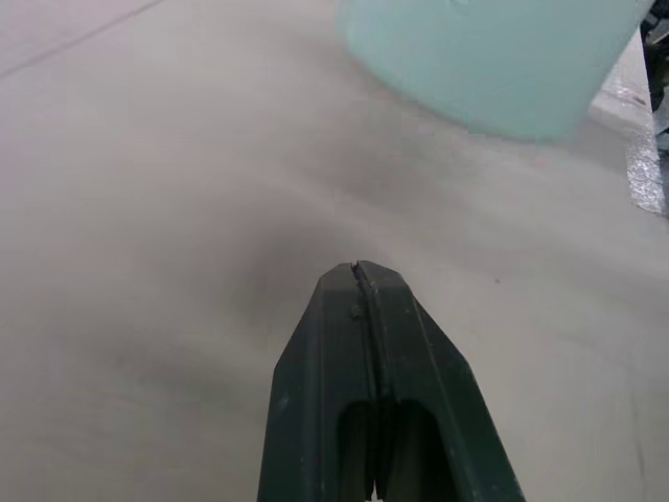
The distance from the camera to the surface at 533,181 is 0.252 m.
The scene depth at the surface at 3,80 is 0.211 m.
The surface at 351,323 is at a depth of 0.067 m.
In this image, the depth of the surface at 384,134 is roughly 0.246 m.
The surface at 533,181 and the surface at 3,80 sit about 0.303 m from each other.
As the crow flies, the surface at 369,152 to the surface at 351,323 is 0.178 m.
